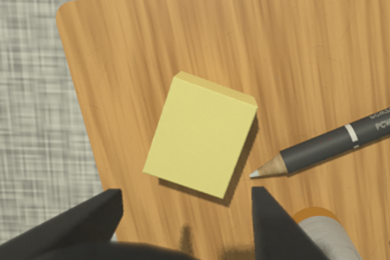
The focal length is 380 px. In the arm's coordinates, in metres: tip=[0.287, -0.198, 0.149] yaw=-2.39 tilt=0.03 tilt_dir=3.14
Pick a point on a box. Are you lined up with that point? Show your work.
Box: at (201, 134)
Going straight down, the gripper lands at: (202, 135)
Gap right in the image ≈ -0.001 m
Gap up in the image ≈ 0.001 m
Image right, in the arm's axes = (cos(yaw), sin(yaw)) = (cos(-2.39), sin(-2.39)) = (-0.731, -0.683)
Image up, in the arm's axes = (-sin(yaw), cos(yaw)) = (0.683, -0.731)
Move = gap right × image right + gap up × image up = -0.001 × (-0.731, -0.683) + 0.001 × (0.683, -0.731) = (0.001, 0.000) m
Target = tip + move = (0.287, -0.198) + (0.001, 0.000) = (0.288, -0.198) m
Length of the move = √(0.001² + 0.000²) = 0.001 m
Lined up (within 0.02 m)? 0.001 < 0.02, so yes
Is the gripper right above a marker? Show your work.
Marker: at (354, 134)
Going straight down, the gripper lands at: (202, 135)
Gap right in the image ≈ 0.099 m
Gap up in the image ≈ -0.008 m
Image right, in the arm's axes = (cos(yaw), sin(yaw)) = (cos(-2.39), sin(-2.39)) = (-0.731, -0.683)
Image up, in the arm's axes = (-sin(yaw), cos(yaw)) = (0.683, -0.731)
Move = gap right × image right + gap up × image up = 0.099 × (-0.731, -0.683) + (-0.008) × (0.683, -0.731) = (-0.078, -0.062) m
Target = tip + move = (0.287, -0.198) + (-0.078, -0.062) = (0.209, -0.260) m
Length of the move = √((-0.078)² + (-0.062)²) = 0.100 m
Lined up (within 0.02 m)? 0.100 ≥ 0.02, so no
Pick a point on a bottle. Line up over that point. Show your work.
Bottle: at (342, 257)
Going straight down, the gripper lands at: (202, 135)
Gap right in the image ≈ 0.080 m
Gap up in the image ≈ -0.067 m
Image right, in the arm's axes = (cos(yaw), sin(yaw)) = (cos(-2.39), sin(-2.39)) = (-0.731, -0.683)
Image up, in the arm's axes = (-sin(yaw), cos(yaw)) = (0.683, -0.731)
Move = gap right × image right + gap up × image up = 0.080 × (-0.731, -0.683) + (-0.067) × (0.683, -0.731) = (-0.104, -0.006) m
Target = tip + move = (0.287, -0.198) + (-0.104, -0.006) = (0.183, -0.204) m
Length of the move = √((-0.104)² + (-0.006)²) = 0.104 m
Lined up before moving (within 0.02 m)? 0.104 ≥ 0.02, so no
